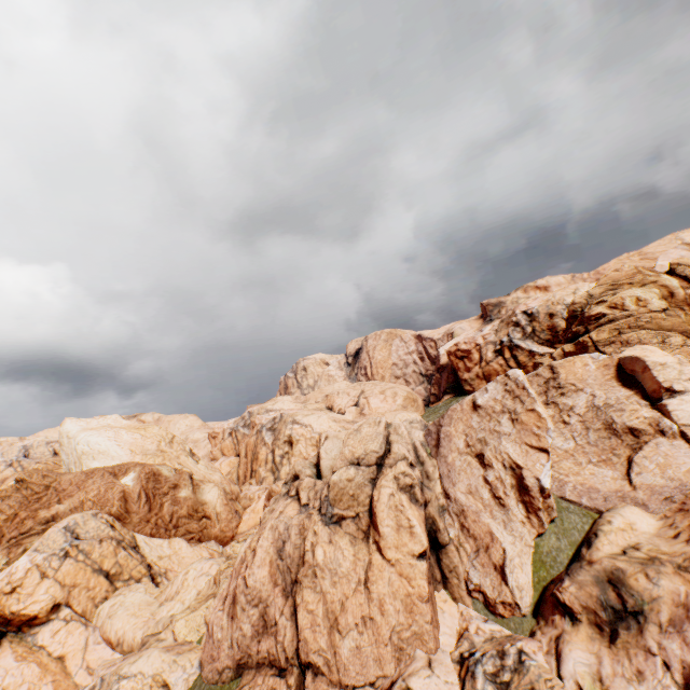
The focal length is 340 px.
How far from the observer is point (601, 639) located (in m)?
9.24

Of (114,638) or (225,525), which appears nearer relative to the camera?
(114,638)

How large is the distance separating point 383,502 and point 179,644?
15.4 meters

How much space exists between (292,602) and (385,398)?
61923mm

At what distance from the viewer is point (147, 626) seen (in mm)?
23000

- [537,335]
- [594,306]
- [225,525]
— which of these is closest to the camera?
[594,306]

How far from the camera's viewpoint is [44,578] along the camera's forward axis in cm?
2536

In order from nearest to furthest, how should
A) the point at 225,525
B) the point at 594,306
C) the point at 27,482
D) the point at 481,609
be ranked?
the point at 481,609 → the point at 594,306 → the point at 27,482 → the point at 225,525

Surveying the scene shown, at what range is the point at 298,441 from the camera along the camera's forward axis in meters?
60.8

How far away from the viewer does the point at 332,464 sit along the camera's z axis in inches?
739

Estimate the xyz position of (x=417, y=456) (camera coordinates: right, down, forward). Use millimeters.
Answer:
(3444, 5281, 16328)

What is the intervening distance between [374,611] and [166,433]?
45.3 meters

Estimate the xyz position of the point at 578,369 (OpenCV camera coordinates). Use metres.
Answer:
(10.67, 1.11, 15.77)

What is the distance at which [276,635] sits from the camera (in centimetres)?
1381

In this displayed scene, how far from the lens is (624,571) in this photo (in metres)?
9.62

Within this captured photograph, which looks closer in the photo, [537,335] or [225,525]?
[225,525]

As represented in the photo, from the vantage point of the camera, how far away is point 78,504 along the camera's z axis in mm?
32281

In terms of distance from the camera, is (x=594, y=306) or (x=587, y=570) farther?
(x=594, y=306)

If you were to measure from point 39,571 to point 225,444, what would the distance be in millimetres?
53437

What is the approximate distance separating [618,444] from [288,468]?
176 feet

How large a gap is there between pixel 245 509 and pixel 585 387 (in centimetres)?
4599

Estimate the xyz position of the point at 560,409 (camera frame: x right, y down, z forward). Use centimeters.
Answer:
(961, 287, 1542)

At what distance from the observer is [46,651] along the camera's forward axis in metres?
23.0
